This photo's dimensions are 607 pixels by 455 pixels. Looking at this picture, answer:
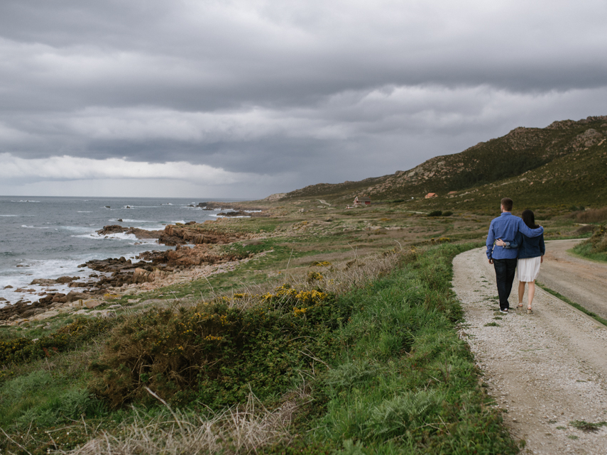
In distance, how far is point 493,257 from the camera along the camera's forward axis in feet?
24.3

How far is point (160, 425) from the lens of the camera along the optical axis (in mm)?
4445

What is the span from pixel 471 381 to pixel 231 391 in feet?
10.8

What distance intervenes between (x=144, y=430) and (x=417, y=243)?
77.0 feet

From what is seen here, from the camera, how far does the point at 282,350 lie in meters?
6.27

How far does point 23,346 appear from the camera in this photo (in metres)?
9.48

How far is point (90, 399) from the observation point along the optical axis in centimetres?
528

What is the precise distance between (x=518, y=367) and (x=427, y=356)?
117 centimetres

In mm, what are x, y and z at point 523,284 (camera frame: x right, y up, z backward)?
(4702, -1217, -7444)

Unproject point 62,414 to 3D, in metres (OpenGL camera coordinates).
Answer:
(-3.39, -2.63, -4.99)

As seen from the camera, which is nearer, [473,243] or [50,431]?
[50,431]

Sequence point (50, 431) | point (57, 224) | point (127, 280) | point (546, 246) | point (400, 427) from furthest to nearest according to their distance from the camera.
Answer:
point (57, 224)
point (127, 280)
point (546, 246)
point (50, 431)
point (400, 427)

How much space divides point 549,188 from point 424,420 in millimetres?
66413

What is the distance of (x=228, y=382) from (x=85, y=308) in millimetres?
14067

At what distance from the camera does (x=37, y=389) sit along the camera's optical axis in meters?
6.31

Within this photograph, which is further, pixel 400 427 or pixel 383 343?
pixel 383 343

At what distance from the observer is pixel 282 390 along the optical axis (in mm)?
5210

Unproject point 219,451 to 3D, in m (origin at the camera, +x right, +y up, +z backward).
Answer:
(-0.84, -2.22, -3.49)

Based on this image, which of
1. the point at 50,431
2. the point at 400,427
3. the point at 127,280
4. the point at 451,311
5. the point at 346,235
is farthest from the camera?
the point at 346,235

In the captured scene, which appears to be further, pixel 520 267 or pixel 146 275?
pixel 146 275

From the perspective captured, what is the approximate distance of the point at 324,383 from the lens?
497cm

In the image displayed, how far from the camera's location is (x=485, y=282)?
10464 mm

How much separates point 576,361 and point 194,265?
88.7ft
